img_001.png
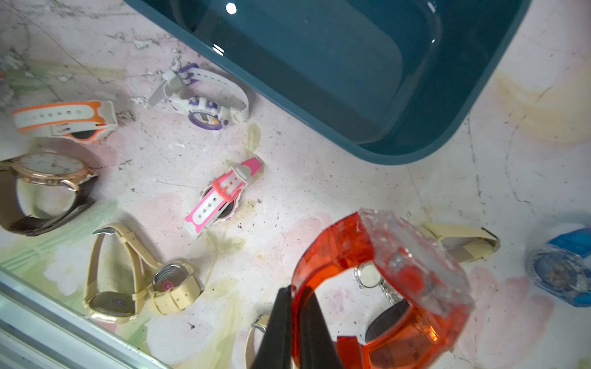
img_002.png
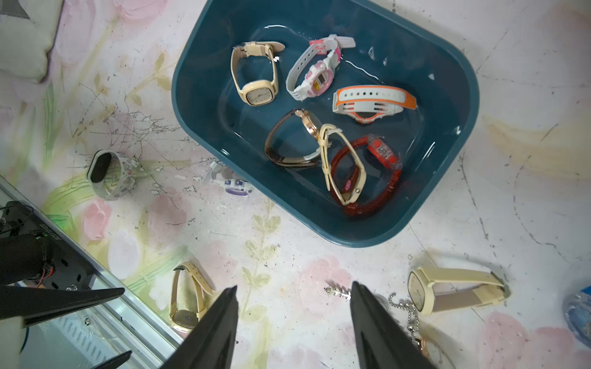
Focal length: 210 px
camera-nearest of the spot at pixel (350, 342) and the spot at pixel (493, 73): the spot at pixel (493, 73)
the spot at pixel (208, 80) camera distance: 23.0 cm
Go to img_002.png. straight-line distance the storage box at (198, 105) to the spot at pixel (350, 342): 29.6 cm
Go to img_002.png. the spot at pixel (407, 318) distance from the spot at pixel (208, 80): 32.1 cm
